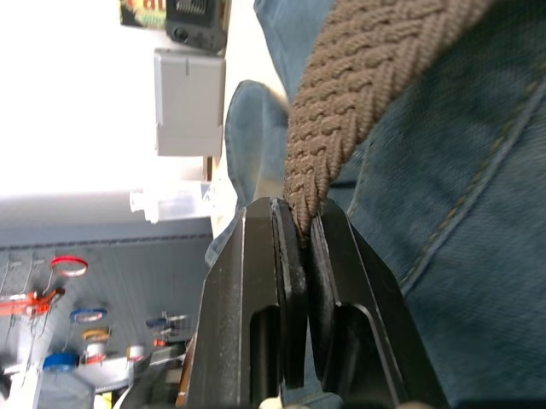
What's the range from the camera to the spot at (275, 169)?
[A] 94.6 cm
[B] 53.3 cm
[C] 168.0 cm
[D] 30.0 cm
D
Which of the spot at (435, 261) and the spot at (334, 384) is the camera farther from?
[A] the spot at (334, 384)
[B] the spot at (435, 261)
B
Give me the range from the camera to the spot at (145, 25).
[A] 29.6 cm
[B] 119.4 cm
[C] 59.4 cm
C
What's the distance between the spot at (275, 169) and the spot at (145, 25)?
[A] 46.9 cm
[B] 32.5 cm
[C] 67.9 cm
[D] 22.4 cm
A
